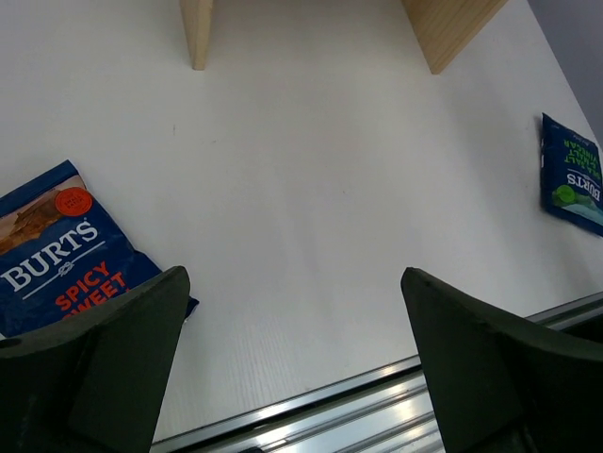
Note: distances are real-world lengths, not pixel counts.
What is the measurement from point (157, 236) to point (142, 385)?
298mm

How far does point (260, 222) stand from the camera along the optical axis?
42.4cm

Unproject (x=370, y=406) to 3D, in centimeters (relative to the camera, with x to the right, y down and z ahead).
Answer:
(7.3, 19.1, 39.5)

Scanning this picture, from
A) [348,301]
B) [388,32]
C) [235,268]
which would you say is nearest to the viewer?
[235,268]

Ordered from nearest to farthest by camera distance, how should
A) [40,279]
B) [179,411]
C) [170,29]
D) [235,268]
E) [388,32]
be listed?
[40,279], [179,411], [235,268], [170,29], [388,32]

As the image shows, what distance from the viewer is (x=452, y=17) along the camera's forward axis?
550 millimetres

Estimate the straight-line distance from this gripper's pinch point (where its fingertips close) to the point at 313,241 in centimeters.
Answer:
28.8

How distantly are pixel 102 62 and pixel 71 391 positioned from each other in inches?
18.04

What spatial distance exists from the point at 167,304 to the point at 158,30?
45.8 centimetres

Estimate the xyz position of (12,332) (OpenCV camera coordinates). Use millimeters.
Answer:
(-237, 84, 297)

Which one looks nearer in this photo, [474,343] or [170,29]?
[474,343]

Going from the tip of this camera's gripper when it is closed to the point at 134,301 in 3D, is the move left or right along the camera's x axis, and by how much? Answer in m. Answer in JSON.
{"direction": "left", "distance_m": 0.046}

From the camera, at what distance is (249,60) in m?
0.492

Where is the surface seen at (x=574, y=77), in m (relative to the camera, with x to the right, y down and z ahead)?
(0.579, -0.324, 0.775)

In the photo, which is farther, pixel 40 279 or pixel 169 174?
pixel 169 174

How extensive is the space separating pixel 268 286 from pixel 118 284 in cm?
14.9

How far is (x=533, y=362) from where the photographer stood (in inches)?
2.69

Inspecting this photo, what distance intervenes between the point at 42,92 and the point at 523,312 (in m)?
0.652

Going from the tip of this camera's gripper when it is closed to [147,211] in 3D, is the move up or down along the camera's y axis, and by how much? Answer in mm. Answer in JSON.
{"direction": "up", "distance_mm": 38}

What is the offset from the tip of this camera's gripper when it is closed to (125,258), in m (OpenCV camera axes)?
(-0.163, 0.007, 0.191)

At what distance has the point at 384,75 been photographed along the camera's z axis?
56.6cm

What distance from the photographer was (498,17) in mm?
726

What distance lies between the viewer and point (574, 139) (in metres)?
0.628

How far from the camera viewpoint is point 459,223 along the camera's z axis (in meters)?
0.519

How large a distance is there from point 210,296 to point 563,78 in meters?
0.802

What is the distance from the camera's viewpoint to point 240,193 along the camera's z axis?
0.427m

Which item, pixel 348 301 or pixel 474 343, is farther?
pixel 348 301
